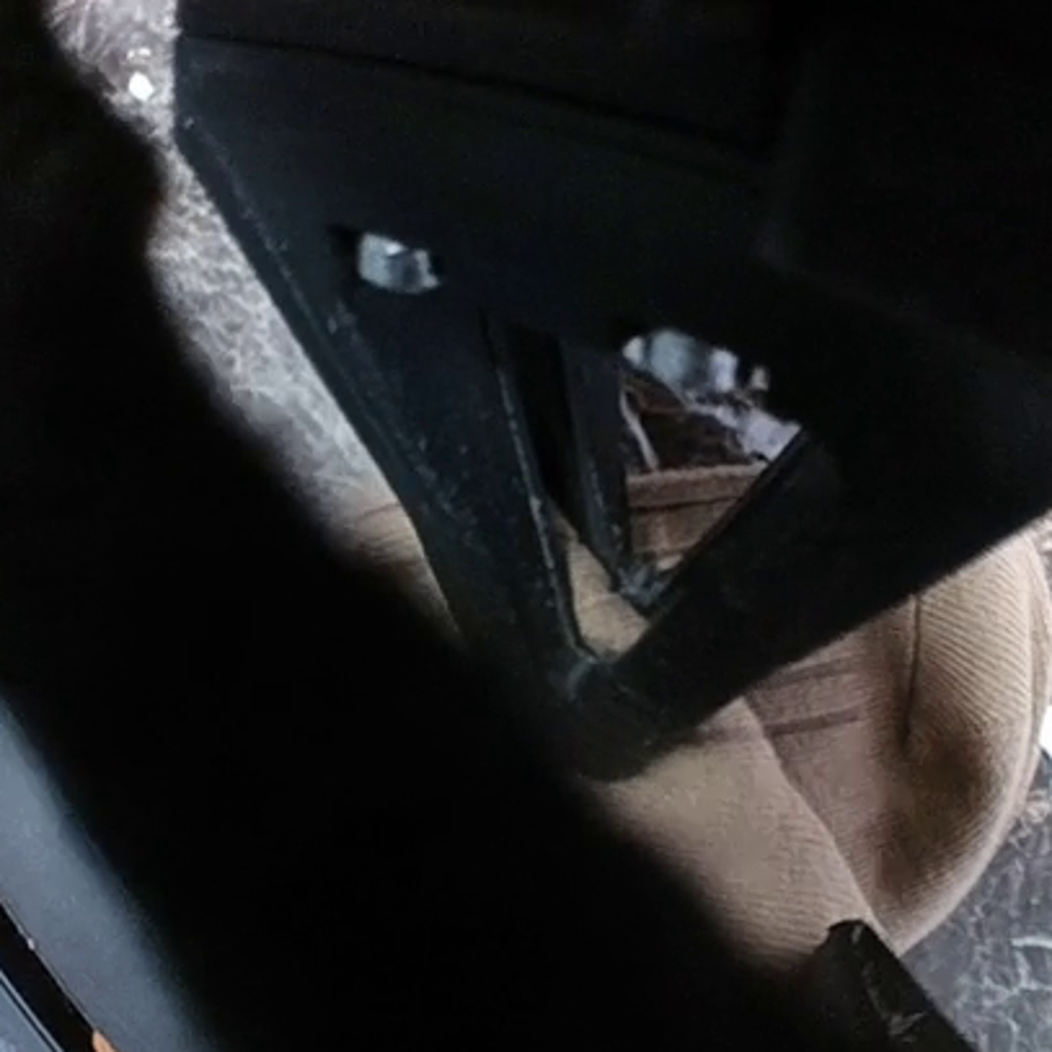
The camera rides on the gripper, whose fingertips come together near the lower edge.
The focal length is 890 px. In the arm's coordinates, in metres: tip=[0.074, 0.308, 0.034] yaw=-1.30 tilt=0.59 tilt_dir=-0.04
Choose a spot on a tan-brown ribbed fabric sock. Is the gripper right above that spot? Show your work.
Tan-brown ribbed fabric sock: pixel (856, 792)
Spot straight below the gripper: (576, 958)
Offset right in the image ≈ 0.041 m
Offset up in the image ≈ 0.021 m
Image right, in the arm's axes = (cos(yaw), sin(yaw)) = (cos(-1.30), sin(-1.30)) = (0.267, -0.964)
Image up, in the arm's axes = (-sin(yaw), cos(yaw)) = (0.964, 0.267)
Move = offset right × image right + offset up × image up = 0.041 × (0.267, -0.964) + 0.021 × (0.964, 0.267) = (0.031, -0.034) m
Goal = tip + move = (0.074, 0.308) + (0.031, -0.034) = (0.105, 0.274) m
Distance to move = √(0.031² + (-0.034)²) = 0.046 m
Lined up (within 0.02 m)? 0.046 ≥ 0.02, so no
